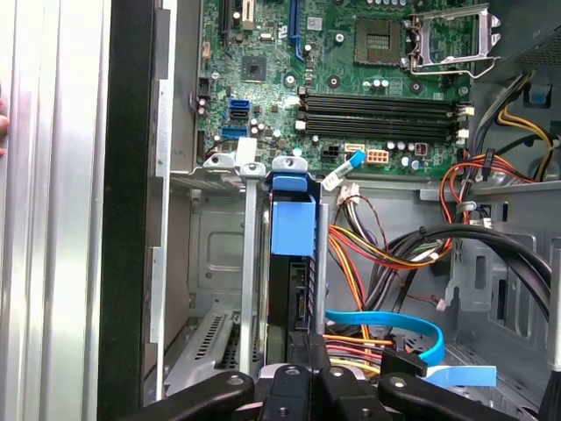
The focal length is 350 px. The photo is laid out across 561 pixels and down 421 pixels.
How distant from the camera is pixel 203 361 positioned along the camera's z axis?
0.215 meters

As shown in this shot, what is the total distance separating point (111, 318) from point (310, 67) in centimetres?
25.9

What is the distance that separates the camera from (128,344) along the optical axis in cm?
15.4

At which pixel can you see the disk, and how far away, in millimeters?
(293, 229), 173 millimeters

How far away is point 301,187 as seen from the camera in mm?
168

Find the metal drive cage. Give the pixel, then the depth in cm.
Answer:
[250, 264], 17.5 cm

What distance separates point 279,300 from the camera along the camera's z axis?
17.7 centimetres

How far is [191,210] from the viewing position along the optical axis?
1.068 ft

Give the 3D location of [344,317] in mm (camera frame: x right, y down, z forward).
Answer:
(41, 65, 222)

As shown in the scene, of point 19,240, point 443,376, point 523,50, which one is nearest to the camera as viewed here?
point 443,376

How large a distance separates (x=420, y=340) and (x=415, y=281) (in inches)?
2.15

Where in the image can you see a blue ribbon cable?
[396, 318]

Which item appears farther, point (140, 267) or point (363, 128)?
point (363, 128)

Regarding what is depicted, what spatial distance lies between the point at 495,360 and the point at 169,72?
0.304 metres

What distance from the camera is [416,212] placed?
329mm

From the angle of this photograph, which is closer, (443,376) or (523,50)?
(443,376)

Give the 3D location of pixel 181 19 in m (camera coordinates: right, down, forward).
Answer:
(-0.073, -0.144, 0.253)

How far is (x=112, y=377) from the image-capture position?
154mm

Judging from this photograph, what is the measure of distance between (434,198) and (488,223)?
0.181ft

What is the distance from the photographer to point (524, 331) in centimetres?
24.5
